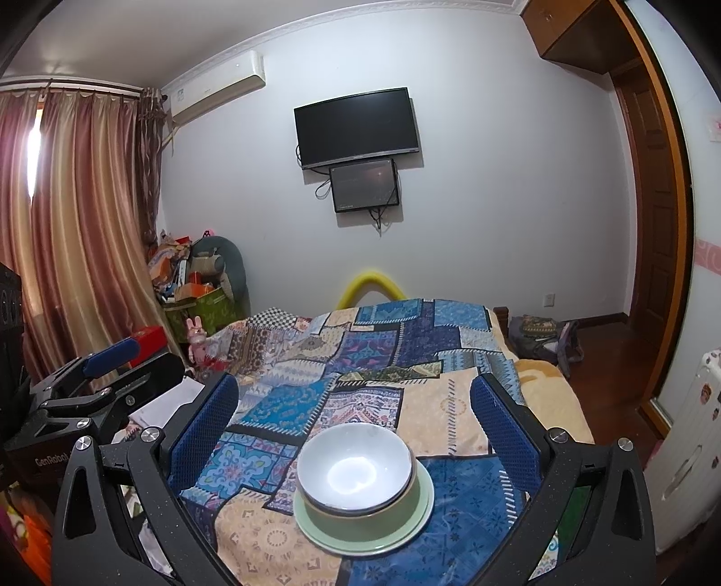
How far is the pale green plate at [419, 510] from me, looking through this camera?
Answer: 10.9 in.
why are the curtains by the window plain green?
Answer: they're not green, they're striped in reddish and golden tones.
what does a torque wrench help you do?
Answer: it lets you tighten a bolt or nut to a specific torque so it's not too loose or too tight.
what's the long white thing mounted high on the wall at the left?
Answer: an air conditioner
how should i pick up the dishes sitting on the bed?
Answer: lift them from underneath and keep them level so nothing in the stack slides off.
